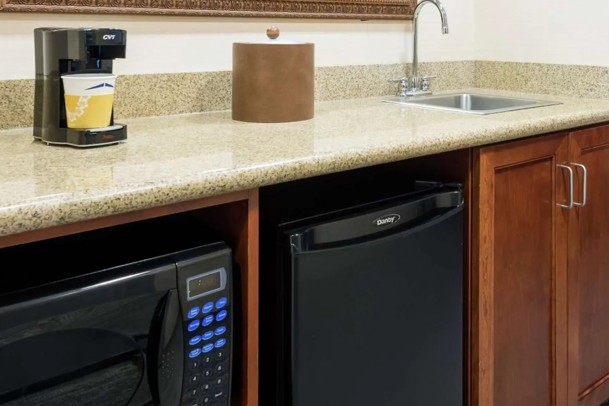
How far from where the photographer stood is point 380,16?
1991 millimetres

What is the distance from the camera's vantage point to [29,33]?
1432 millimetres

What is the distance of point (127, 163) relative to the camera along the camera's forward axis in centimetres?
109

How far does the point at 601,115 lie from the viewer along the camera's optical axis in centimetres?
165

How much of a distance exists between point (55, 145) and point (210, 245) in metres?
0.43

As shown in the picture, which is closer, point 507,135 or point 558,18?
point 507,135

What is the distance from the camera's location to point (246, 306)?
3.56ft

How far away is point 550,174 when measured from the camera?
1583mm

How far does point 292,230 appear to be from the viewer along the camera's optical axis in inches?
43.7

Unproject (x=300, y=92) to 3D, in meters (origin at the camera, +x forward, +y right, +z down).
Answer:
(1.56, -0.01, -0.25)

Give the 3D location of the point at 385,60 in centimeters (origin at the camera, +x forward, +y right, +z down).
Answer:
(205, 25, -43)

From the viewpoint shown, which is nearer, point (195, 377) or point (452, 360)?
point (195, 377)

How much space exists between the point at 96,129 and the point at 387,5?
1.07 meters

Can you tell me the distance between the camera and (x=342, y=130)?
1423 mm

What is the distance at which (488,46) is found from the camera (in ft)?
7.31

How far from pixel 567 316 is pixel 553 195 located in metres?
0.32

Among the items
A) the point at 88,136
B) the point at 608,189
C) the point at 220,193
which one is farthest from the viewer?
the point at 608,189

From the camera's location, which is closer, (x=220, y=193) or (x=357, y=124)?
(x=220, y=193)

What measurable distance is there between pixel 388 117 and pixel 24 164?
822mm

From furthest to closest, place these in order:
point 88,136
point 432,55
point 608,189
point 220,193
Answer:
point 432,55 → point 608,189 → point 88,136 → point 220,193

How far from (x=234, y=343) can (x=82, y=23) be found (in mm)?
810

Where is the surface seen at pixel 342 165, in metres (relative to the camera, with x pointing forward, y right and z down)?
(1.15, 0.07, -0.06)

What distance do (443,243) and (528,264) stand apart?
34cm
